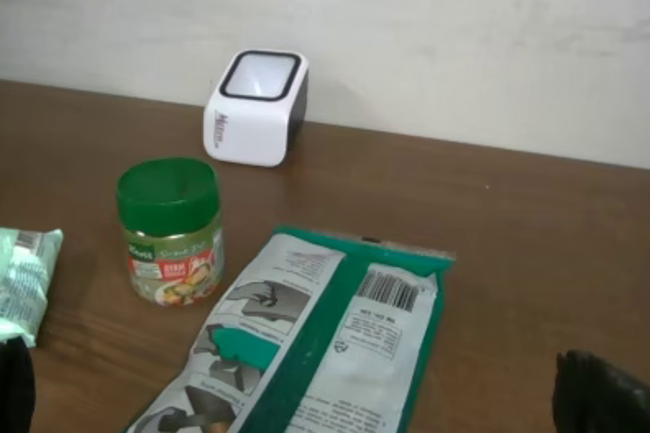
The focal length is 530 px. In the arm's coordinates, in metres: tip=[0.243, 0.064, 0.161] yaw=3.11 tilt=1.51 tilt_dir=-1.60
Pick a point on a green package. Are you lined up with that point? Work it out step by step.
Green package: pixel (283, 405)
Where the gripper would land, going straight down: below the image
Gap right in the image ≈ -0.002 m
Gap up in the image ≈ 0.121 m
Image right, in the arm's axes = (cos(yaw), sin(yaw)) = (cos(3.11), sin(3.11)) = (-1.000, 0.032)
Image up, in the arm's axes = (-sin(yaw), cos(yaw)) = (-0.032, -1.000)
Move = gap right × image right + gap up × image up = -0.002 × (-1.000, 0.032) + 0.121 × (-0.032, -1.000) = (-0.002, -0.121) m
Target = tip + move = (0.243, 0.064) + (-0.002, -0.121) = (0.241, -0.057) m
Distance to move = √((-0.002)² + (-0.121)²) = 0.121 m
Lined up (within 0.02 m)? 0.121 ≥ 0.02, so no
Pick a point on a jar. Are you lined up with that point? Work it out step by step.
Jar: pixel (166, 189)
Where the gripper would land, going straight down: below the image
Gap right in the image ≈ -0.076 m
Gap up in the image ≈ 0.229 m
Image right, in the arm's axes = (cos(yaw), sin(yaw)) = (cos(3.11), sin(3.11)) = (-1.000, 0.032)
Image up, in the arm's axes = (-sin(yaw), cos(yaw)) = (-0.032, -1.000)
Move = gap right × image right + gap up × image up = -0.076 × (-1.000, 0.032) + 0.229 × (-0.032, -1.000) = (0.069, -0.231) m
Target = tip + move = (0.243, 0.064) + (0.069, -0.231) = (0.312, -0.167) m
Distance to move = √(0.069² + (-0.231)²) = 0.241 m
Lined up (within 0.02 m)? 0.241 ≥ 0.02, so no
